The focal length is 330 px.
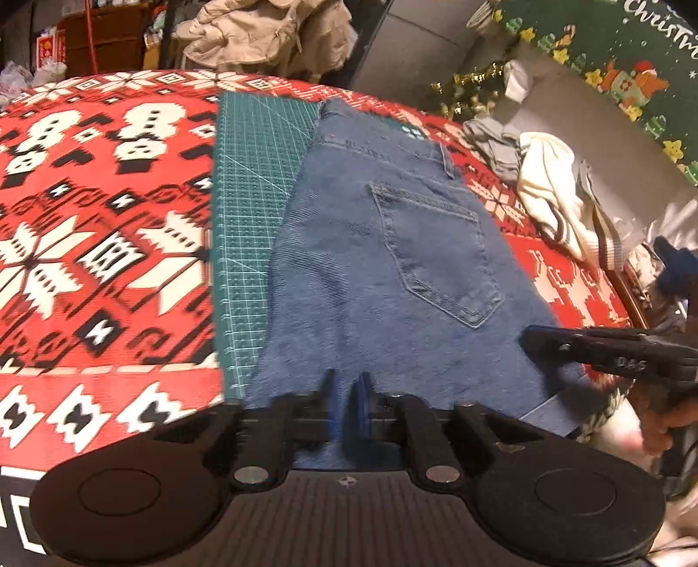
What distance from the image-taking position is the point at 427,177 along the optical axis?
0.966ft

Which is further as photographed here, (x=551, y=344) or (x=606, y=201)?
(x=606, y=201)

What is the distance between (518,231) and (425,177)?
0.165m

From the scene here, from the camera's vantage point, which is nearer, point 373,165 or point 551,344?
point 551,344

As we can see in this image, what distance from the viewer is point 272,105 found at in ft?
1.066

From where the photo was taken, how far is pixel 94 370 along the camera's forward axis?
4.89 inches

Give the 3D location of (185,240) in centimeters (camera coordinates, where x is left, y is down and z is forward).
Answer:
(10.4, -4.1, 18.6)

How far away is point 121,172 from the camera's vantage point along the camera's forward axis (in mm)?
195

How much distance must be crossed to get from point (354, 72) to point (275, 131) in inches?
54.00

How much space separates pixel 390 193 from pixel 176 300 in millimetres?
182

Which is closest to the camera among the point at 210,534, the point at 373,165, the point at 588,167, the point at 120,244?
the point at 210,534

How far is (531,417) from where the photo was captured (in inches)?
7.48

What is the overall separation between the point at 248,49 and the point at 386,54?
33.02 inches

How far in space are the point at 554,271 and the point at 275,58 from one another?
925mm

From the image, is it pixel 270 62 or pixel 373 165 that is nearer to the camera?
pixel 373 165

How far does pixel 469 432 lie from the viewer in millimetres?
78

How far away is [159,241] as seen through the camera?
0.586 feet

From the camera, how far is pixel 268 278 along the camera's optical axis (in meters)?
0.187

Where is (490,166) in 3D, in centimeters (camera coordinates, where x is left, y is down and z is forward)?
(-23.2, -22.5, 45.8)

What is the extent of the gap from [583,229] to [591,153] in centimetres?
84.7

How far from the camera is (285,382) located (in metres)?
0.146

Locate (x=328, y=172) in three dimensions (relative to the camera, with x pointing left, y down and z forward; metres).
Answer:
(0.015, -0.101, 0.234)

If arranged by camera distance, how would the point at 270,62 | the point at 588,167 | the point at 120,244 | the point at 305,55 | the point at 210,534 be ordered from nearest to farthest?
the point at 210,534 < the point at 120,244 < the point at 588,167 < the point at 270,62 < the point at 305,55
